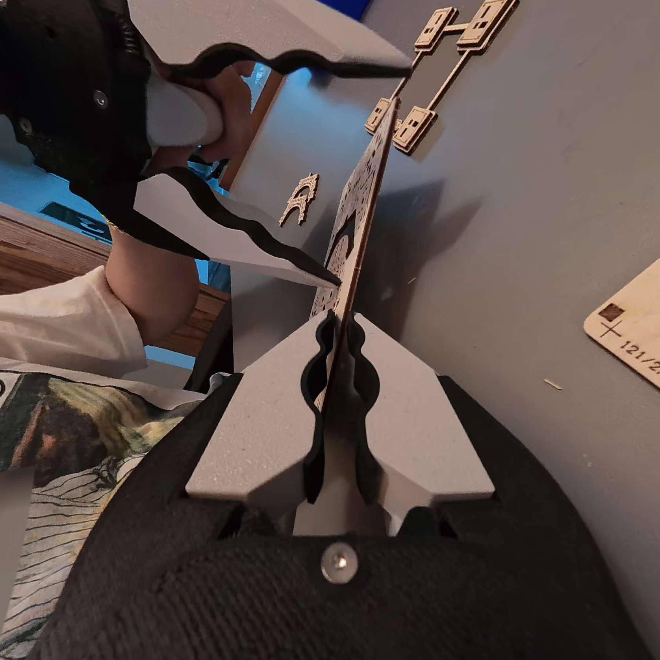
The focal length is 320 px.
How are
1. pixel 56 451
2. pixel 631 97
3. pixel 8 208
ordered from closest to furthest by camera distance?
pixel 631 97 < pixel 56 451 < pixel 8 208

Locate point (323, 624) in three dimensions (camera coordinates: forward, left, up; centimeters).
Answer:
(4.2, 0.1, -4.1)

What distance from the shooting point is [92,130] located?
0.462ft

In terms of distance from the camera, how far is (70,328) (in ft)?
1.145

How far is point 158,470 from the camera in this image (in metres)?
0.067

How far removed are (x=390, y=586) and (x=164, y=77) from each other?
19.9 cm

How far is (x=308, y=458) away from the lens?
70 millimetres

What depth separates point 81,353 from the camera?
0.356m

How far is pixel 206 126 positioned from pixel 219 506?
18.3cm

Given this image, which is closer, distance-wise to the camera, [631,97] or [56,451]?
[631,97]

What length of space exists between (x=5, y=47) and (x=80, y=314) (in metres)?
0.278

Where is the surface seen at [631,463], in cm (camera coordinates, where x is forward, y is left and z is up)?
(7.5, -7.5, -3.3)

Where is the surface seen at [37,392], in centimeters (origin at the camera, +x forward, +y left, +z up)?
(28.8, 25.8, -5.7)

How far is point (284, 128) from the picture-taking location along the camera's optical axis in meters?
0.515

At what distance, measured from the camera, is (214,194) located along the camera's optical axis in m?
0.178

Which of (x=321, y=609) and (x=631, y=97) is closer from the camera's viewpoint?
(x=321, y=609)

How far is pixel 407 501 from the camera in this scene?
0.065 metres

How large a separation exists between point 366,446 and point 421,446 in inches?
0.49

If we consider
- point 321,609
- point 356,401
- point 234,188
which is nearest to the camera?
point 321,609

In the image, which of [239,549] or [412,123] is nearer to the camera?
[239,549]

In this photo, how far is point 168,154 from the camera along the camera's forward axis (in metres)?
0.178

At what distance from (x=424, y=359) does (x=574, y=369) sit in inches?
2.20

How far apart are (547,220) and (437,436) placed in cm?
9.4
